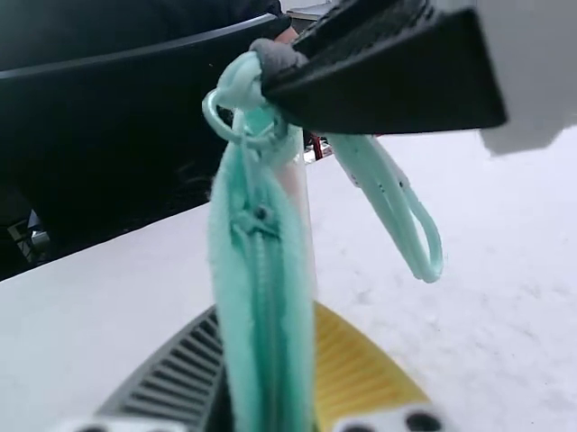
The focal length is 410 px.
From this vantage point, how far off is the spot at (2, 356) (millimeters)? The depth is 364 millimeters.
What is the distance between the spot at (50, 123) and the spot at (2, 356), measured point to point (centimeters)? Straight line: 40 centimeters.
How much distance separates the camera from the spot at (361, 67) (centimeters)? 10 centimeters, roughly.
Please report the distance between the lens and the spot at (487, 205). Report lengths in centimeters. About 44 centimeters.
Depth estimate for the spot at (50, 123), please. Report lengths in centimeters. Approximately 63 centimeters.
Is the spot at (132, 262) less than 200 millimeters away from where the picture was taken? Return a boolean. false
